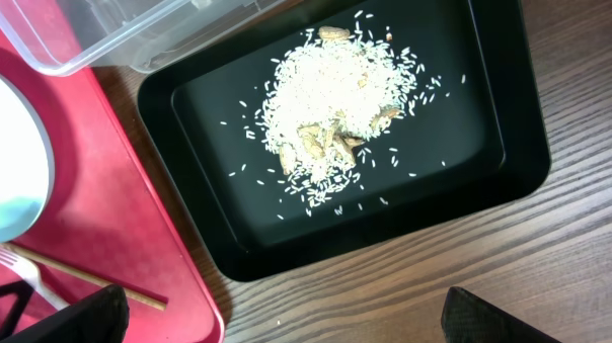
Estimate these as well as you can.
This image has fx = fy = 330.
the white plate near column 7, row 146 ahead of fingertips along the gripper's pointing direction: 21.7 cm
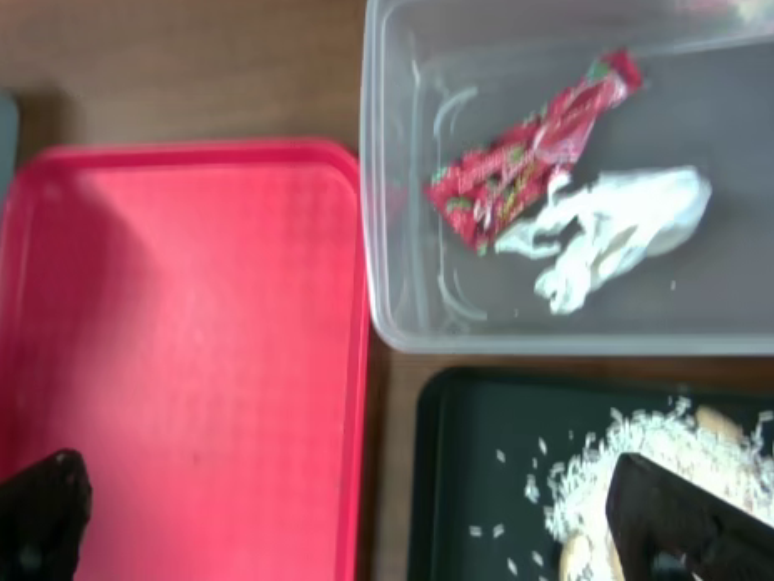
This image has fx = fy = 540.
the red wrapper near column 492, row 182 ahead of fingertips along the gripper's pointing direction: 24.4 cm
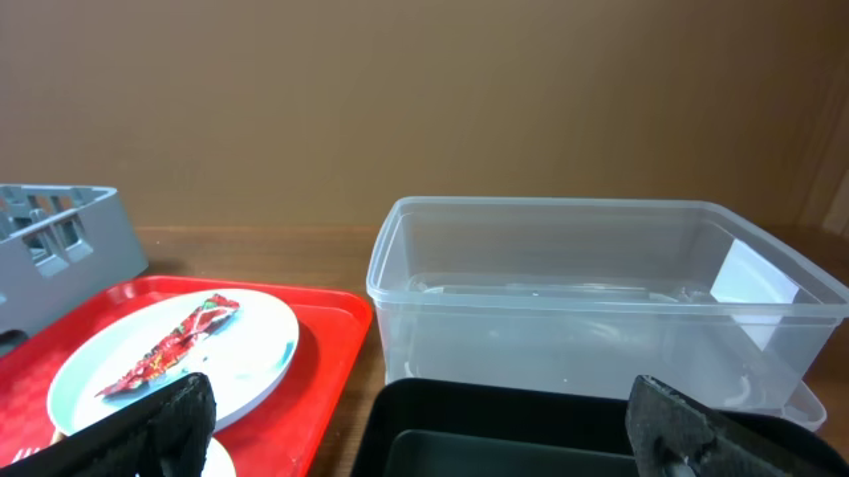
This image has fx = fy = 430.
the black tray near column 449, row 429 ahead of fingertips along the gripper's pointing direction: 14.8 cm
